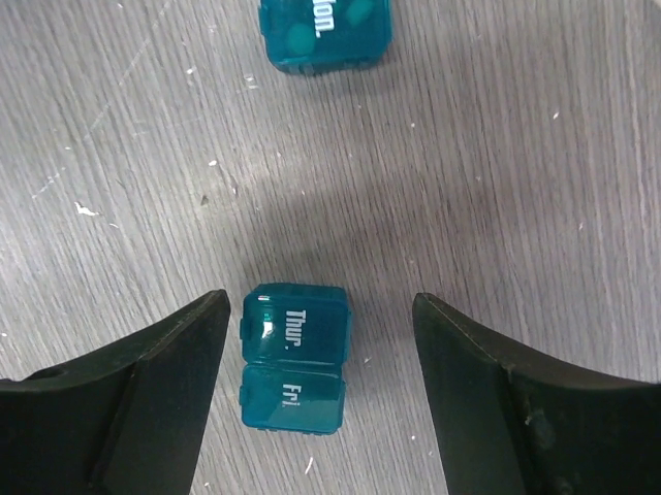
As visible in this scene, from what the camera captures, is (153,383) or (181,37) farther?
(181,37)

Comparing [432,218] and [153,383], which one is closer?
[153,383]

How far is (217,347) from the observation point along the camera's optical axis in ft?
0.449

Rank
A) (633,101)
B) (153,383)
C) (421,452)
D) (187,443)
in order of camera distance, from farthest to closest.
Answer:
(421,452) → (633,101) → (187,443) → (153,383)

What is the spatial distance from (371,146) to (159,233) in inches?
3.63

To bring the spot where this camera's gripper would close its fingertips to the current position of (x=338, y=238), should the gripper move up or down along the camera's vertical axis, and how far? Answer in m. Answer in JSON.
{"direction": "up", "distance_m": 0.023}

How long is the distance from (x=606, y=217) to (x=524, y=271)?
37 millimetres

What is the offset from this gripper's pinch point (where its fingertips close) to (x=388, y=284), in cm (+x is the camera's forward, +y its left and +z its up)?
(1.8, -2.9, 0.5)

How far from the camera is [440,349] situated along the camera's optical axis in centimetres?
11.2

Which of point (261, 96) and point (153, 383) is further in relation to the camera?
point (261, 96)

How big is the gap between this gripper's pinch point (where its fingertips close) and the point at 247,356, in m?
0.035

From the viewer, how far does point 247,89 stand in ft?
0.496

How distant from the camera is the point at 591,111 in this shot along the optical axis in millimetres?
149

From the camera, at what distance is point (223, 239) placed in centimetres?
16.6

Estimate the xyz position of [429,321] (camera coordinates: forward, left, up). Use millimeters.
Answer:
(124, -32, -21)

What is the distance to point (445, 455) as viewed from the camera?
0.109m

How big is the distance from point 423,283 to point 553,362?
0.086 m

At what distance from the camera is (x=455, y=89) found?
0.149 meters

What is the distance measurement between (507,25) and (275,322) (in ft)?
0.444

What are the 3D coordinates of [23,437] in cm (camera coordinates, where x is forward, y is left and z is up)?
(5.3, 4.0, -2.5)

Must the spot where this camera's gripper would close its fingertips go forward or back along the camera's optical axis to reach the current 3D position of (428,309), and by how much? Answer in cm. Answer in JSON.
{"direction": "back", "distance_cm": 2.4}

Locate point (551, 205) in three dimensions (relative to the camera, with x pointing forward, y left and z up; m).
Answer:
(0.158, -0.089, 0.018)

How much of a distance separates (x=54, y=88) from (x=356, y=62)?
11.6 cm

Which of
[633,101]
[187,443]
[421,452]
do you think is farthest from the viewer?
[421,452]

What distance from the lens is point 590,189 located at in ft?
0.511

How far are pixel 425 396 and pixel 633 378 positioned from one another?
9.0cm

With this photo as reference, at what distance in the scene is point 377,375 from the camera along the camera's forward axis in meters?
0.178
